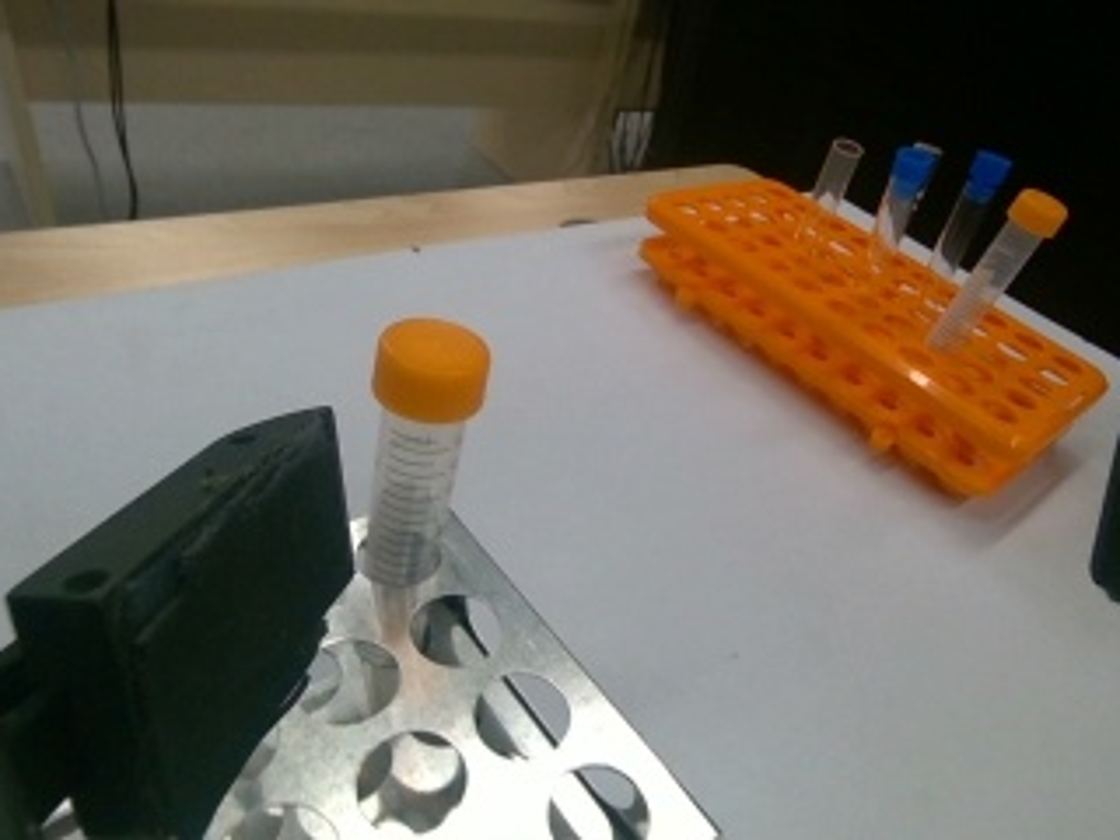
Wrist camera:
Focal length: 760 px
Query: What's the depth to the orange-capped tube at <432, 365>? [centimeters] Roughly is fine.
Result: around 14 centimeters
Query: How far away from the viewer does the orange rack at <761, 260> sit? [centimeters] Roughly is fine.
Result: around 41 centimeters
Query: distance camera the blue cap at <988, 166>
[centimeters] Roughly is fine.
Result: around 36 centimeters
